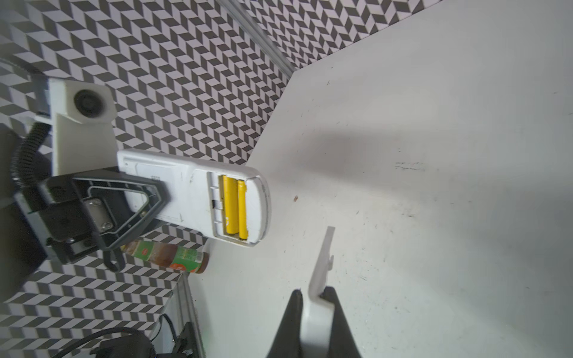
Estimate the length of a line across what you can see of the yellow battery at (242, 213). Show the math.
Real span ≈ 4.1 cm
Edges: (241, 180), (243, 238)
Span in pixels = √((243 − 241)² + (238 − 180)²) = 58 px
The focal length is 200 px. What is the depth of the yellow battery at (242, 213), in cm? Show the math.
Distance = focal length × real span / span in pixels = 200 × 4.1 / 58 = 14.1 cm
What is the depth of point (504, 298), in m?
0.15
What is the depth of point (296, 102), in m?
0.57
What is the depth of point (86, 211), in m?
0.17
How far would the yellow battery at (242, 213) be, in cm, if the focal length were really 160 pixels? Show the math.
Distance = focal length × real span / span in pixels = 160 × 4.1 / 58 = 11.3 cm
